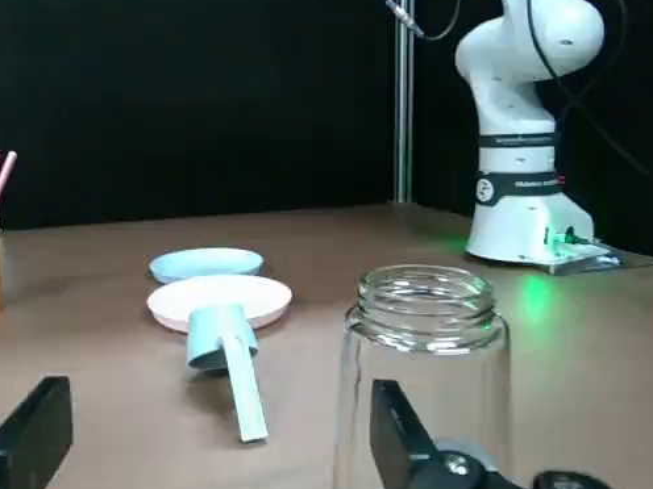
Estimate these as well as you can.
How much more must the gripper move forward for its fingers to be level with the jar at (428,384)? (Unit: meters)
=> 0.040 m.
